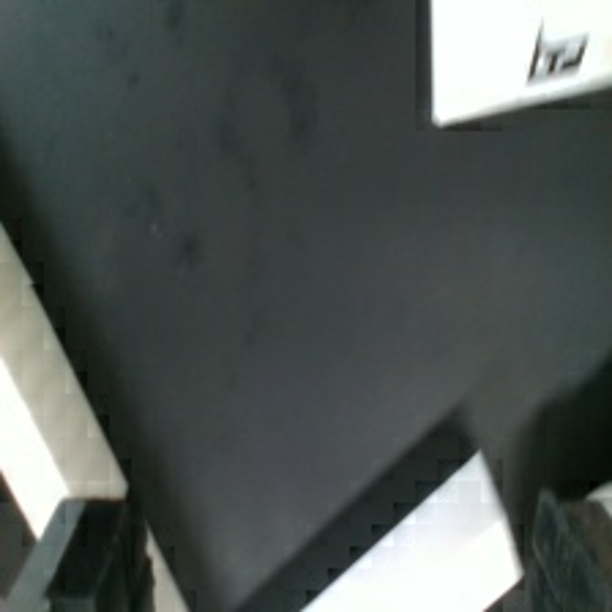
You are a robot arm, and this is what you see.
Let me know the depth of the point at (550, 367). Measure in cm. Just the number.
Answer:
20.3
What's the z-distance of the point at (433, 249) from the camera (cm)? Just the number.
Answer:
19.2
how far away is the point at (127, 375) from the camera in this shot
Measure in cm. Just the number.
Answer:
20.1
So how far away from us is the point at (307, 230) in this picture (cm)? Just the number.
Answer:
19.0
Could you estimate how far the point at (157, 260) is from the camera (cm)? Just the number.
Answer:
19.1
For the log: distance between the point at (457, 228) and the point at (307, 230) (cm)? Just the number.
Answer:
6.6
How far back from the lens is the point at (457, 228) (cm)? Just the number.
Answer:
19.1
Next, the distance between the point at (402, 454) and the point at (157, 260). Measure in cm. Just the number.
Answer:
12.6
